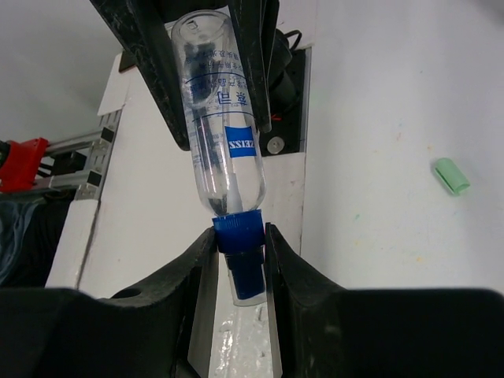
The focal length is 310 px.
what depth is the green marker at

34.5 cm

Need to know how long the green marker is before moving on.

4.2 cm

